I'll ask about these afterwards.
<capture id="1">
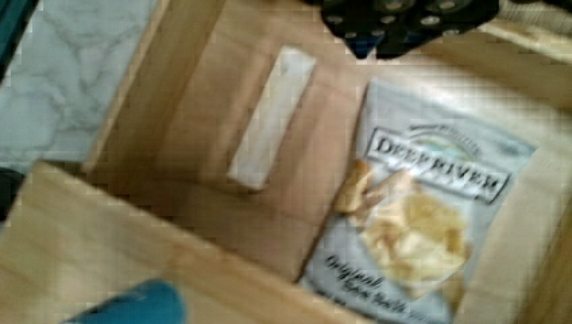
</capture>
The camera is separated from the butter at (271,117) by thirty-three centimetres.
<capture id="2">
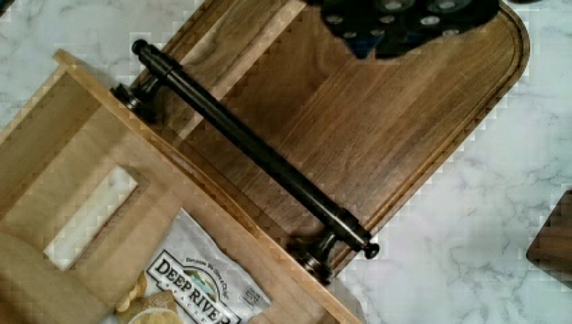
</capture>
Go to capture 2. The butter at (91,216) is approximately three centimetres in width.
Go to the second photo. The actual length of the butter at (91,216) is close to twelve centimetres.
